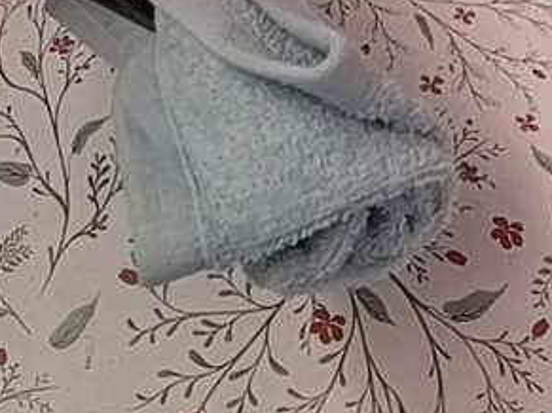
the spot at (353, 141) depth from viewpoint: 14.6cm
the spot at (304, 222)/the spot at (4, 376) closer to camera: the spot at (304, 222)
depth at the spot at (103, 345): 26.9cm
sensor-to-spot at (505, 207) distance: 29.5cm
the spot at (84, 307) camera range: 27.9cm
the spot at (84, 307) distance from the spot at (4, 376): 4.8cm
